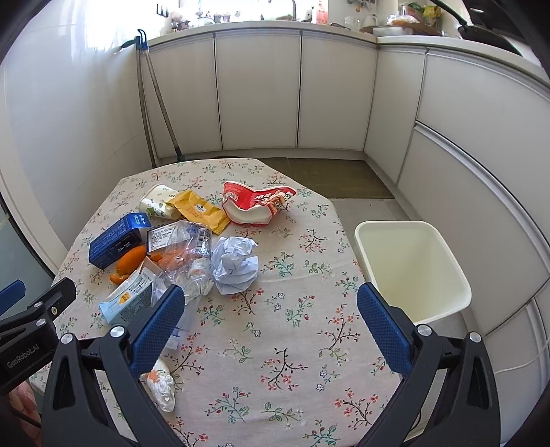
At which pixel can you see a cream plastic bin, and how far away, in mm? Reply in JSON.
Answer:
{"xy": [413, 272], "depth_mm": 443}

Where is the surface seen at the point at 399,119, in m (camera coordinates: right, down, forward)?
(0.567, -0.475, 0.716)

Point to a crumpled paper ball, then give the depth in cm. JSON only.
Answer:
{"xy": [235, 265], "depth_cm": 25.1}

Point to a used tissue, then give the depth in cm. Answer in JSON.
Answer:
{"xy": [160, 383], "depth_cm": 16.3}

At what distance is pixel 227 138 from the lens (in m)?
1.042

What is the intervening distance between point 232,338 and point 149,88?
45.57 inches

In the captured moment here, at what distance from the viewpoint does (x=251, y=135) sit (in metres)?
1.048

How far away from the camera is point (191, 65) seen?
2.445 feet

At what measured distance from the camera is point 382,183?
1.016m

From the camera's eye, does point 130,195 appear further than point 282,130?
No

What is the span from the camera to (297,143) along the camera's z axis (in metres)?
1.093

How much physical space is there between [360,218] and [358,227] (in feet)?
1.566

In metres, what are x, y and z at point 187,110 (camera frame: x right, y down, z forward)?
(-0.423, -0.597, 0.905)

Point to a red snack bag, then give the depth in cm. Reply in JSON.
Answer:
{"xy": [258, 205], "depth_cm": 35.4}

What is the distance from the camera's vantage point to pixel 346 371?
0.203 meters

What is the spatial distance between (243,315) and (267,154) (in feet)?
3.393

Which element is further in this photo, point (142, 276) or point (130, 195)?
point (130, 195)

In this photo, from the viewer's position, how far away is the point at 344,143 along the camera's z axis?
1.092 metres

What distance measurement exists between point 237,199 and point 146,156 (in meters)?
0.865

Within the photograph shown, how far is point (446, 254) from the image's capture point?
33.6cm

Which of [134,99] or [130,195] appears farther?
[134,99]
